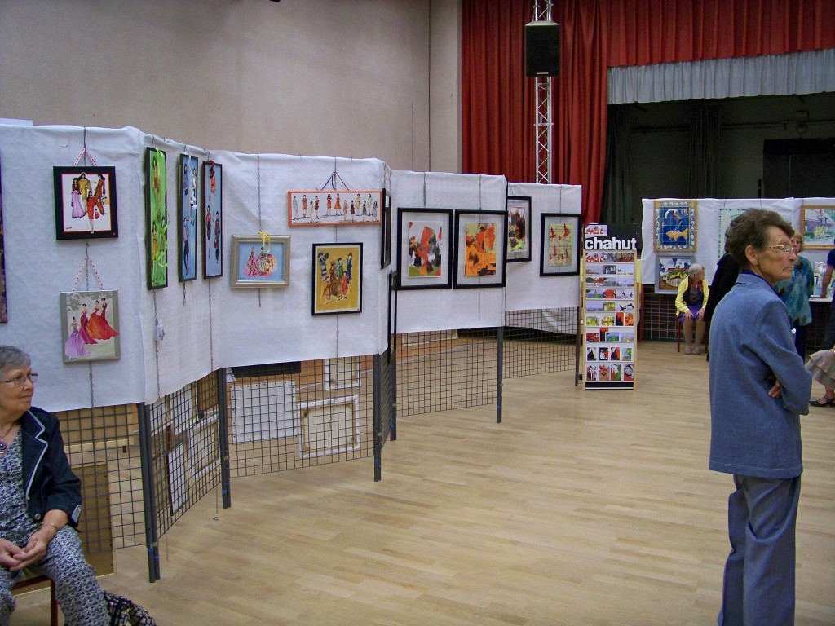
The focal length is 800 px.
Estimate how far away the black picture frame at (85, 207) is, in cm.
330.7
